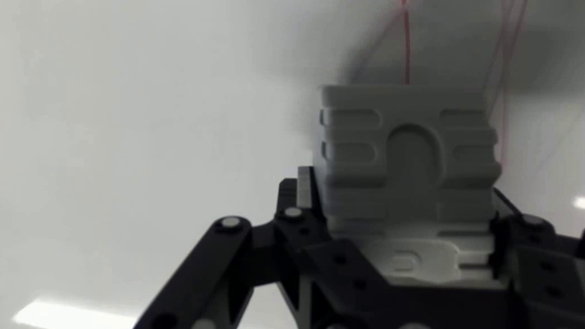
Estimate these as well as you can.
Comparing the duster located at (410, 185) and point (168, 75), the smaller distance from the camera belongs to the duster located at (410, 185).
The estimated depth of point (371, 251) from the camera is 13 cm.
The distance from point (223, 182) to the duster located at (410, 185) is 11 cm.
From the lens, point (47, 57) is about 21 cm away.
In the comparison between point (121, 78) and point (443, 125), the closer to the camera is point (443, 125).
